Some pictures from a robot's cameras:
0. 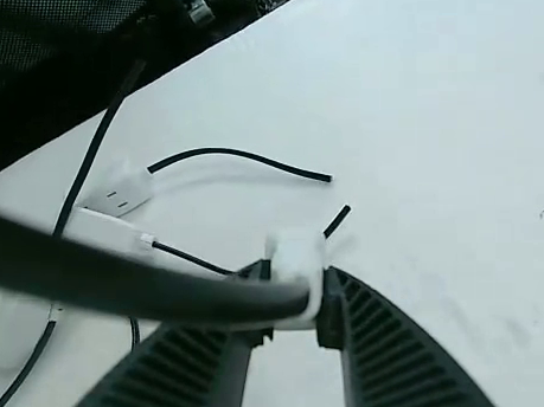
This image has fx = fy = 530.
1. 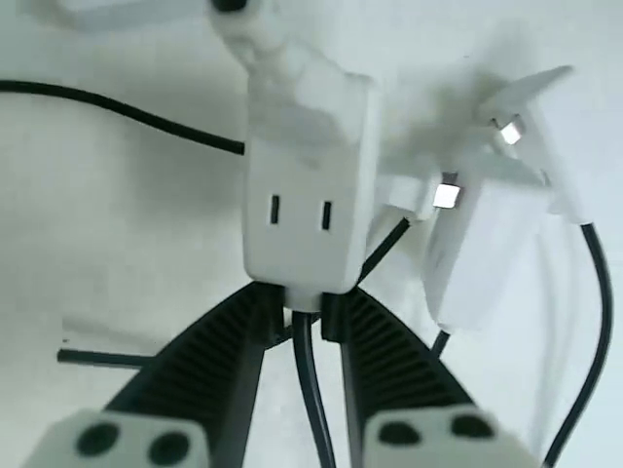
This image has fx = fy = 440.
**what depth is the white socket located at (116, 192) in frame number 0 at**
Maybe 0.349 metres.

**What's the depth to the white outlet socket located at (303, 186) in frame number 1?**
It's about 0.101 metres away.

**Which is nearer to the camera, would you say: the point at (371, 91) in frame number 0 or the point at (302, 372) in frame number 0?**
The closer one is the point at (302, 372) in frame number 0.

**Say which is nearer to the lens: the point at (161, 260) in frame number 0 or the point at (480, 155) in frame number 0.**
The point at (480, 155) in frame number 0 is closer to the camera.

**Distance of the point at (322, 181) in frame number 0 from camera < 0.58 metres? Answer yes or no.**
yes

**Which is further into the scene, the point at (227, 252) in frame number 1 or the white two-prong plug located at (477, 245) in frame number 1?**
The point at (227, 252) in frame number 1 is deeper.

